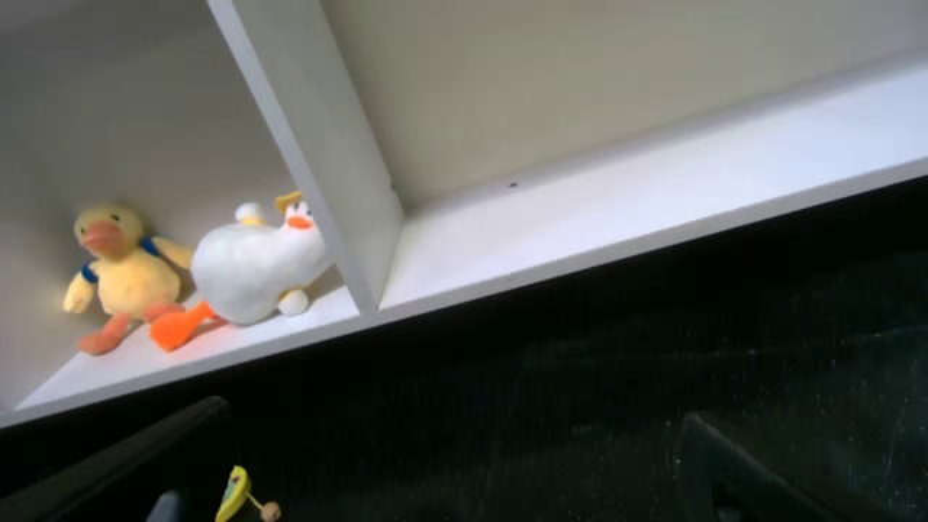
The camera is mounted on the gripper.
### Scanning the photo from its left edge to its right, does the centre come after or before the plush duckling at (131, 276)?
after

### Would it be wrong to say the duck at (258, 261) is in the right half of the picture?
yes

